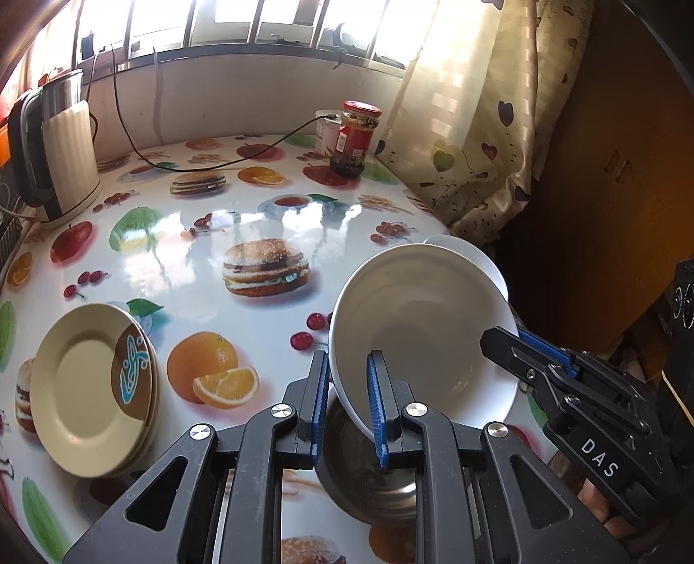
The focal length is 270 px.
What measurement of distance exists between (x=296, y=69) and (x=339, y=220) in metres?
0.405

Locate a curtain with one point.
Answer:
[476, 129]

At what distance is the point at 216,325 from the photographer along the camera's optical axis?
22.0cm

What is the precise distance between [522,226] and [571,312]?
1.266ft

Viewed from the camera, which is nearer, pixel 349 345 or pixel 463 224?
pixel 349 345

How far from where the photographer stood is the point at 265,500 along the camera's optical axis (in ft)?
0.142

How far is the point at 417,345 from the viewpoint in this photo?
0.153 metres

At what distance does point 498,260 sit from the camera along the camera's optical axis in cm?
96.8

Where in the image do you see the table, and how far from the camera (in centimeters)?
(242, 226), 30.8 centimeters

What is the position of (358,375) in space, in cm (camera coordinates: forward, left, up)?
(12.7, -0.6, -4.2)

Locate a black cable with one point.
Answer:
[195,169]

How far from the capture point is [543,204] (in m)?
0.756

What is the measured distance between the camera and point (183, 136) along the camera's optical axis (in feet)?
1.430

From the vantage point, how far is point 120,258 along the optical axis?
0.753 feet

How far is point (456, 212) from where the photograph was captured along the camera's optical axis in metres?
0.589

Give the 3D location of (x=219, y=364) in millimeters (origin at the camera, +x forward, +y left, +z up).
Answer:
(199, 105, -61)

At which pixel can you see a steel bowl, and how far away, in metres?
(368, 468), 0.172 metres

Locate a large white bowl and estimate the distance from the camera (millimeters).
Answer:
(416, 330), 155 millimeters

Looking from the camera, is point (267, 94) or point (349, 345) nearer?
point (349, 345)

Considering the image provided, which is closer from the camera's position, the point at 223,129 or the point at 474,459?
the point at 474,459

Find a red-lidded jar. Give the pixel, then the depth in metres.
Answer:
[353,139], 0.398 metres

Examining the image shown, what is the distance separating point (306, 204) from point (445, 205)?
0.374 metres

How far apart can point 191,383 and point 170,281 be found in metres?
0.113
